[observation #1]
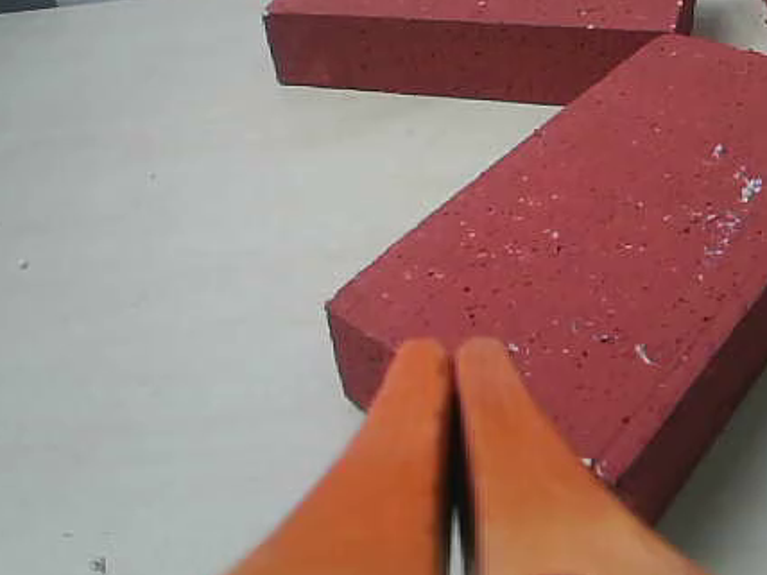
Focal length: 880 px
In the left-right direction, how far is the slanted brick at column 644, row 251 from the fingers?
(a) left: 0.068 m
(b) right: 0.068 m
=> b
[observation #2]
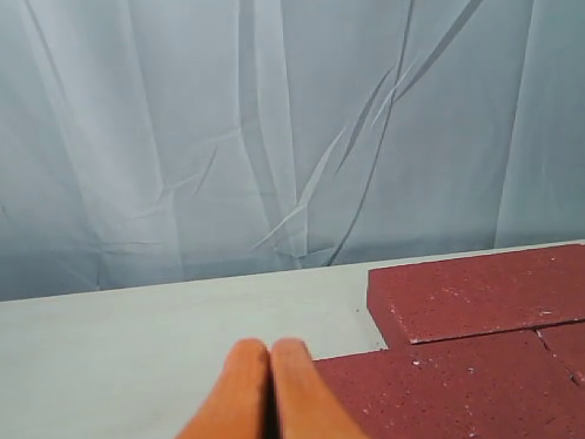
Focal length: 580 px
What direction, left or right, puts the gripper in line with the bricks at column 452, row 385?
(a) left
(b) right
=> b
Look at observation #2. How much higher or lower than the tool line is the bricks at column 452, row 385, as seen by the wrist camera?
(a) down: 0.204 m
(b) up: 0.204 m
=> a
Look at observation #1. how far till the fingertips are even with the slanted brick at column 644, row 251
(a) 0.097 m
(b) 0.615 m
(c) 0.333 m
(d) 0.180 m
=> d
